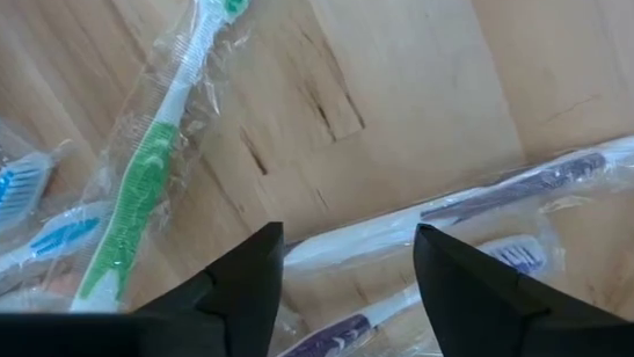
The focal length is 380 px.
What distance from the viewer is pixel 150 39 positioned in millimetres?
116

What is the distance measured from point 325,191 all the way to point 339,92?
0.112 feet

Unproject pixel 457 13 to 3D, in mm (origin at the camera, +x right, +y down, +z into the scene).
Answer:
(42, -50, 113)

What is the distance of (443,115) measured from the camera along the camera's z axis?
0.401 ft

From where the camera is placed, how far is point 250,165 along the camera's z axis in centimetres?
12.8

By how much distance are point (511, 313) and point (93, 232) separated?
12.2 cm

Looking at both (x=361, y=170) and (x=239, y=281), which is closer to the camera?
(x=239, y=281)

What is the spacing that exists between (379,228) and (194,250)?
68 mm

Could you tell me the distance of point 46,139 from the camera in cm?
12.6

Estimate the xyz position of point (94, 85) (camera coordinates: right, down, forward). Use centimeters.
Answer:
(-7.3, -3.0, 12.1)

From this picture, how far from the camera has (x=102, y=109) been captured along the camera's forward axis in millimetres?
123

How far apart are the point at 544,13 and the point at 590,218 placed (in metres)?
0.072

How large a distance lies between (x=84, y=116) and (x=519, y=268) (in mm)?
162

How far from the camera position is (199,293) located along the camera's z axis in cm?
6.4

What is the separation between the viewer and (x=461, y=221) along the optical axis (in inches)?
5.24

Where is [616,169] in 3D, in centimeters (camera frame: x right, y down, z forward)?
(10.1, -0.3, 12.6)

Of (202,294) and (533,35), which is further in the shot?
(533,35)

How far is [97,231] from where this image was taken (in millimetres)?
122

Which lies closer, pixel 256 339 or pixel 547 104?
pixel 256 339

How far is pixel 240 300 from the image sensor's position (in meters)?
0.065
